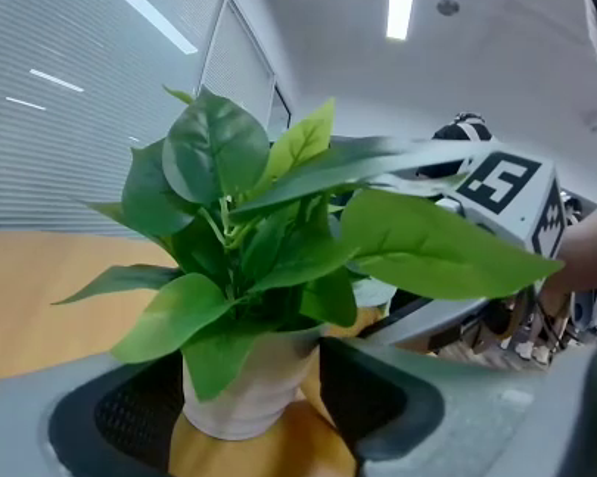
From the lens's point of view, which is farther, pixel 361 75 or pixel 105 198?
pixel 361 75

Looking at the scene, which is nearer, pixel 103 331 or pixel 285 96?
pixel 103 331

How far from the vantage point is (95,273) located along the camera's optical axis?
0.931ft

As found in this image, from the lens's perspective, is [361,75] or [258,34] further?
[361,75]

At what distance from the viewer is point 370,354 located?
0.07m

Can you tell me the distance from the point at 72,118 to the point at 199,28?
1002mm

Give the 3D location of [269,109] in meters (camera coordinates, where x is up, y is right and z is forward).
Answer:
(1.421, -0.284, 2.223)

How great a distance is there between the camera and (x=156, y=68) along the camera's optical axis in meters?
0.78

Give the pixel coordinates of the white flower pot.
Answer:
(241, 383)

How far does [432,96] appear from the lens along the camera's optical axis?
2.80 metres

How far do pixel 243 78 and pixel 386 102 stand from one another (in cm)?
233.9

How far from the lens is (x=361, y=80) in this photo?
2.98 m

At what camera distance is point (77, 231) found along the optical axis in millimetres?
600

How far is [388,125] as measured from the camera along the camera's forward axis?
2987 millimetres

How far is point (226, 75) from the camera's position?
52.52 inches

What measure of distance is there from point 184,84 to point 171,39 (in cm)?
26.5

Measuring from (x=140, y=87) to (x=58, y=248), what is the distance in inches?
33.59

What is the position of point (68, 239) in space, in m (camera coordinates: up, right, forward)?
(-0.006, -0.575, 0.383)
